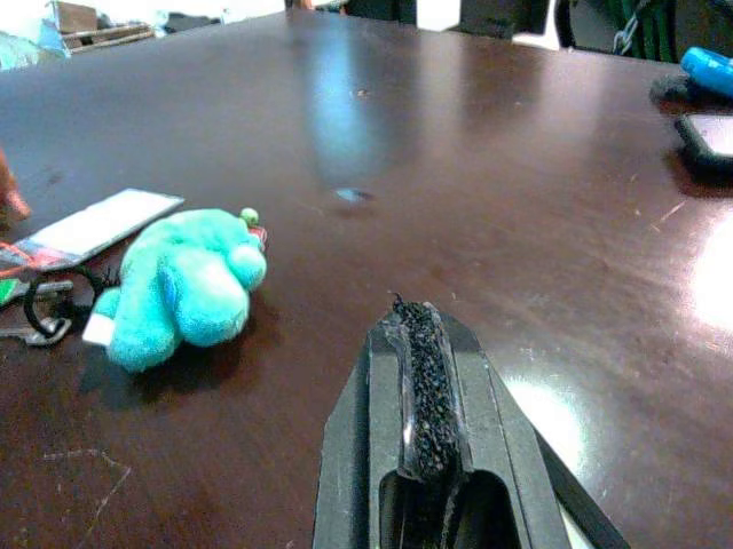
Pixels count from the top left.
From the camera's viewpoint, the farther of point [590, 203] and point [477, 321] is point [590, 203].
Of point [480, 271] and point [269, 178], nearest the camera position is point [480, 271].
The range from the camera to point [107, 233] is thirty centimetres.
